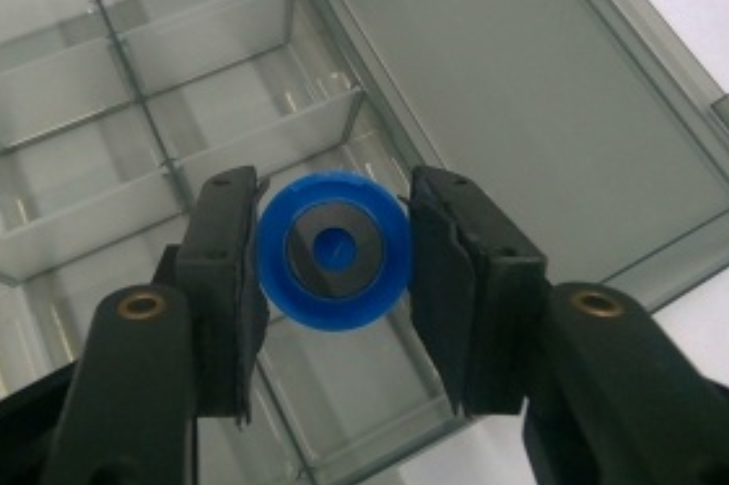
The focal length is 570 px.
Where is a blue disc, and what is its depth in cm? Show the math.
Location: (325, 312)
Endpoints: (334, 172), (334, 330)
Span in pixels = 330 - 172 = 158 px
Real span ~ 2.6 cm
Distance from the camera = focal length * real span / span in pixels = 570 * 2.6 / 158 = 9.4 cm
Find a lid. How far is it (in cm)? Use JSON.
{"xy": [551, 94], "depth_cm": 22.3}
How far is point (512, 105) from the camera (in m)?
0.220
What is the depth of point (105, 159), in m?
0.208
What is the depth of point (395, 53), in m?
0.221
